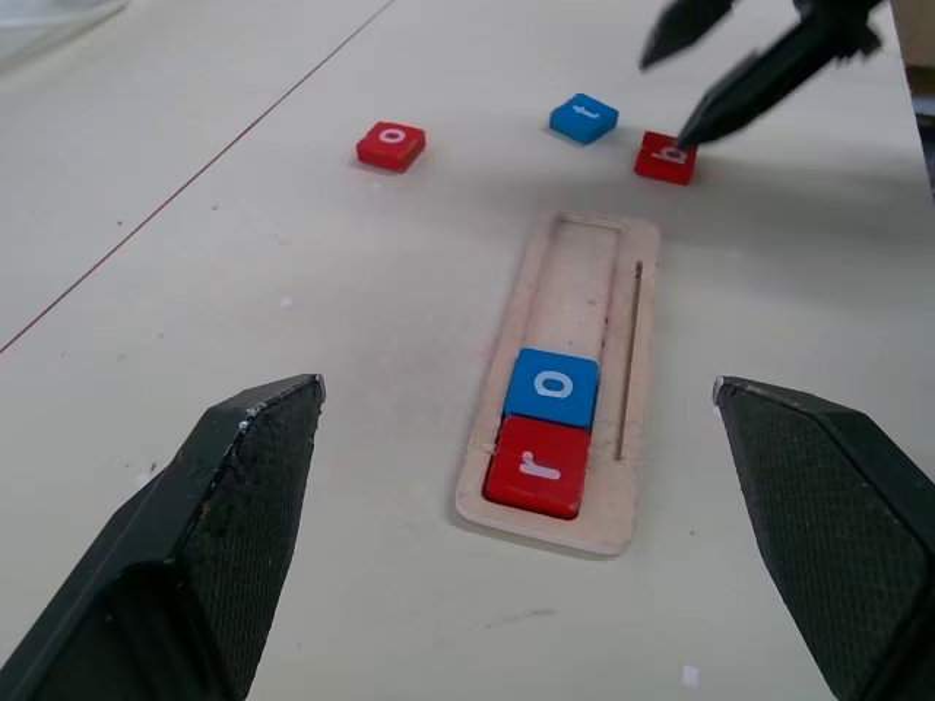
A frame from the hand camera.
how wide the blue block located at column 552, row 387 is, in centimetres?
3.0 centimetres
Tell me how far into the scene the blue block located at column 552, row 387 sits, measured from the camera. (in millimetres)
206 millimetres
